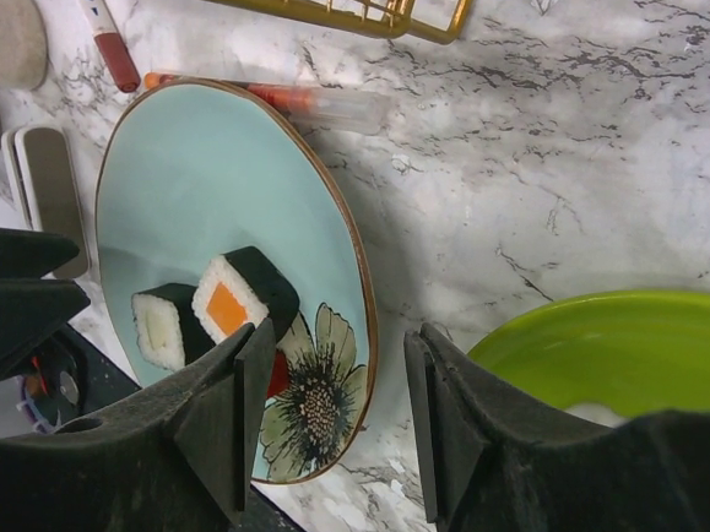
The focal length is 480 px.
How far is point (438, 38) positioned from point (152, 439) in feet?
0.437

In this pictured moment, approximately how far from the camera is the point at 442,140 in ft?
0.553

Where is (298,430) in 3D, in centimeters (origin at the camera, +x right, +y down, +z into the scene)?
(-2.7, 8.0, 23.2)

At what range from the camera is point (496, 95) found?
154mm

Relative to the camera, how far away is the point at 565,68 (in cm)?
14.1

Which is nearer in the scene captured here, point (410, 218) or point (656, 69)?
point (656, 69)

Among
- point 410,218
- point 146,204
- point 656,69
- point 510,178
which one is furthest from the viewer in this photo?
point 146,204

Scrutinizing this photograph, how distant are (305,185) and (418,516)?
0.514 ft

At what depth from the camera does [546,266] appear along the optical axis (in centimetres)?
15.7

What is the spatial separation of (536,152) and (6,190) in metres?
0.441

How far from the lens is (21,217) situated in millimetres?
331

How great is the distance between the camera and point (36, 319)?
0.221m

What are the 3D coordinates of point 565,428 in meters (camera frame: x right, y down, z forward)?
(0.030, 0.023, 0.067)

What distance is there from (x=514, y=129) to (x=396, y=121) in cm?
4.4

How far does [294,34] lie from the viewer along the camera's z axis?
19.5cm

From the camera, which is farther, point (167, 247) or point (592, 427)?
point (167, 247)

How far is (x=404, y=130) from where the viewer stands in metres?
0.176

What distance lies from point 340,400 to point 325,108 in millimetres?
120

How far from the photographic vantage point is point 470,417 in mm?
76

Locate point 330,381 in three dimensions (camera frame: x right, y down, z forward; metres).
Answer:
(-0.011, 0.052, 0.213)

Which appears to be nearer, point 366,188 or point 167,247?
point 366,188

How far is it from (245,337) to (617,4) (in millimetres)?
135

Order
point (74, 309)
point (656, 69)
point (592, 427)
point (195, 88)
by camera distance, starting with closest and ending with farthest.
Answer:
point (592, 427) < point (656, 69) < point (195, 88) < point (74, 309)
